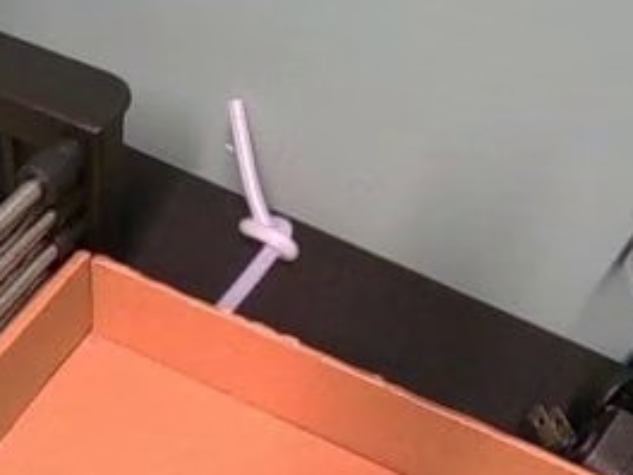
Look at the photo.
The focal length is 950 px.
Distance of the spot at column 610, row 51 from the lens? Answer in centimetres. ~33.2 centimetres
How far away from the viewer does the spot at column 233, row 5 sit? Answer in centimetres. ~38.7 centimetres
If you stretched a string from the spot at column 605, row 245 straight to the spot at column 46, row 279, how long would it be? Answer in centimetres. ~21.0 centimetres
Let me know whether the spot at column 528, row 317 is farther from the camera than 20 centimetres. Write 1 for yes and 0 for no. 1
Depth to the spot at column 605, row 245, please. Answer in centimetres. ~37.4 centimetres
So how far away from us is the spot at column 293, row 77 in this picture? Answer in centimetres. ~39.3 centimetres
